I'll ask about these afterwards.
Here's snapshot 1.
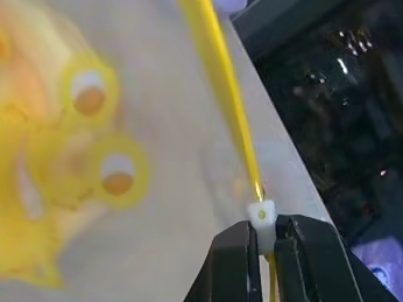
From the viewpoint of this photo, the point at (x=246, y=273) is 7.4 centimeters away.
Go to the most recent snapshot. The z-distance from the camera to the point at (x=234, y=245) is 8.2 centimeters.
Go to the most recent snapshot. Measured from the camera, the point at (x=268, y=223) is 9.5 centimeters away.
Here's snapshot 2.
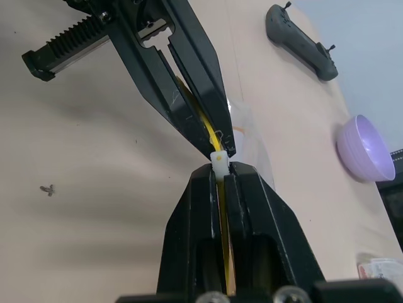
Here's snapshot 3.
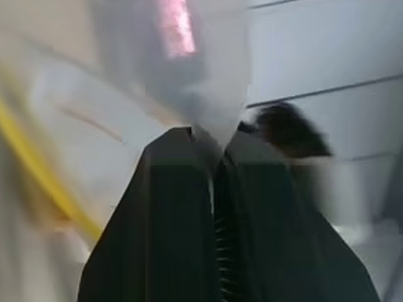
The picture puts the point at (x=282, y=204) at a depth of 7.3 centimeters.
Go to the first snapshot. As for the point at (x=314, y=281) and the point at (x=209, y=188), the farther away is the point at (x=209, y=188).
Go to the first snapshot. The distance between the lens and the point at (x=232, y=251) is 8.0 centimeters.
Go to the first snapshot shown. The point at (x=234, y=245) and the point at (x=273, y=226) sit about 1.5 centimeters from each other.
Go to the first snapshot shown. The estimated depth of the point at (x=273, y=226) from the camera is 9.5 centimeters.
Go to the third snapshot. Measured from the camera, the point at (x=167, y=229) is 6.9 centimeters away.
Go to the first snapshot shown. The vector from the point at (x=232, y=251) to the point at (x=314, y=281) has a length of 1.7 centimeters.
